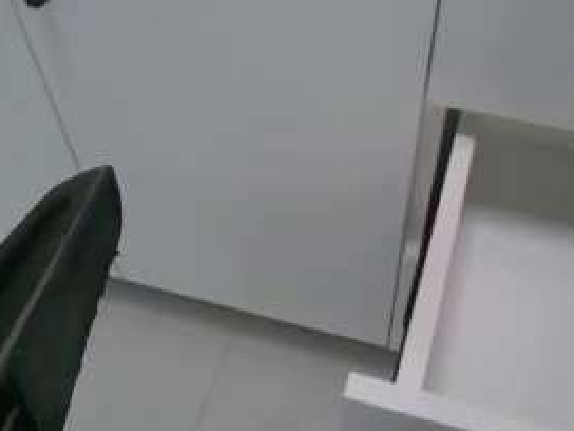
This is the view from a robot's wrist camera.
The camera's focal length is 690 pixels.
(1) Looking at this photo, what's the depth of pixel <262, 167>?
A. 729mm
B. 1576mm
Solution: A. 729mm
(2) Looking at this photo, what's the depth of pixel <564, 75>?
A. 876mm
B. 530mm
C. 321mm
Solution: B. 530mm
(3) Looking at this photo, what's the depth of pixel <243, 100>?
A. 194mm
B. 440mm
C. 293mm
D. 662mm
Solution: D. 662mm
